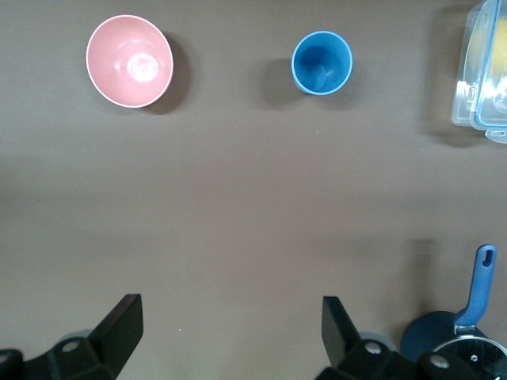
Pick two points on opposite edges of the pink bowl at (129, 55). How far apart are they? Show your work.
Real span ≈ 13.4 cm
Opposite edges: (86, 61), (173, 61)
Span in the image = 173 − 86 = 87 px
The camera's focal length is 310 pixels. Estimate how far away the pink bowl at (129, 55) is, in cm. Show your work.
Depth = focal length × real span ÷ span in the image = 310 × 13.4 ÷ 87 = 47.7 cm
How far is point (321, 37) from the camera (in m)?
0.420
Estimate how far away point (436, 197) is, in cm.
55.7
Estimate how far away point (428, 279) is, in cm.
59.0
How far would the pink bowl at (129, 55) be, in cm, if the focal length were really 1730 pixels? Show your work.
Depth = focal length × real span ÷ span in the image = 1730 × 13.4 ÷ 87 = 266.5 cm
